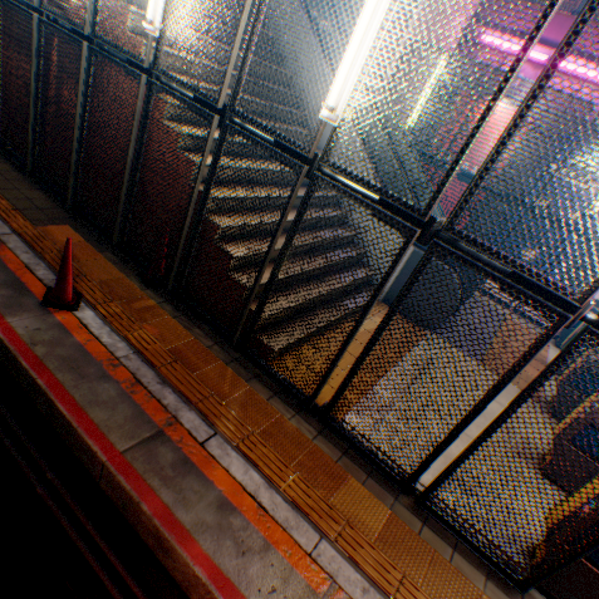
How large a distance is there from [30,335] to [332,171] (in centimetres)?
353

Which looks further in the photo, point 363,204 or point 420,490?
point 420,490

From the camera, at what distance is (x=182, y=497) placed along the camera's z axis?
3263mm

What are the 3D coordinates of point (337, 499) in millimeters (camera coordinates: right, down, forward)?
(362, 1992, 3929)

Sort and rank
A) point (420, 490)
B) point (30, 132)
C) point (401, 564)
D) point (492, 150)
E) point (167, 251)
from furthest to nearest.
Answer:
point (30, 132)
point (167, 251)
point (420, 490)
point (401, 564)
point (492, 150)

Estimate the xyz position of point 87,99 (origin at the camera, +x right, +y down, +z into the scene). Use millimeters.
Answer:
(-3025, -2817, 5616)

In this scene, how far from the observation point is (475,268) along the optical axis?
3508 mm

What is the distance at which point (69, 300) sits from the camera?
15.1 ft

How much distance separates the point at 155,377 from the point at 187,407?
52cm

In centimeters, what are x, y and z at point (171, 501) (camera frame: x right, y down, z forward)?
(-108, 170, 319)

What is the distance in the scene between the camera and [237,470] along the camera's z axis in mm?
3715

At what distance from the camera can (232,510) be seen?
337 centimetres

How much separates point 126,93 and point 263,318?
3.44 m

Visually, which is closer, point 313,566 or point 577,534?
point 313,566

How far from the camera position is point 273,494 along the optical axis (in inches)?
144

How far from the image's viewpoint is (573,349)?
129 inches

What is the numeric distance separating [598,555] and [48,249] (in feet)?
23.2

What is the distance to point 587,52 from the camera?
43.0 ft

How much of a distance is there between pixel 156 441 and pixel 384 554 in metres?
2.35

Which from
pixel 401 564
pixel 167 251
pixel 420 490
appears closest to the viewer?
pixel 401 564

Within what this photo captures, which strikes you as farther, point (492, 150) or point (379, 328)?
point (379, 328)

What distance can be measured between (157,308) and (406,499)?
3.80m

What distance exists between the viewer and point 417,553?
381cm
